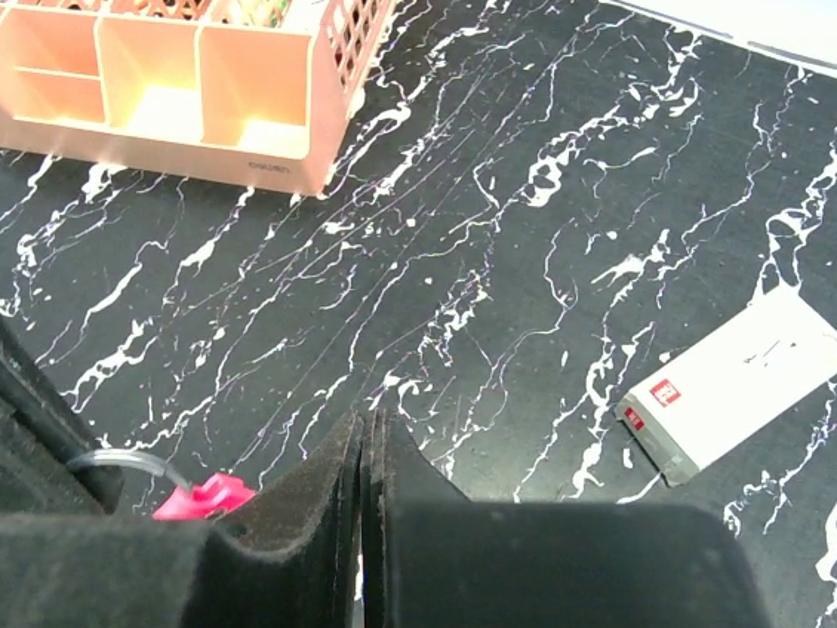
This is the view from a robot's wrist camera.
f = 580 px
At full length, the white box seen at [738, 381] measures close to 0.118m.
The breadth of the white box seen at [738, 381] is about 0.053m.
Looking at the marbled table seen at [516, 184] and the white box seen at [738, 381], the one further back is the marbled table.
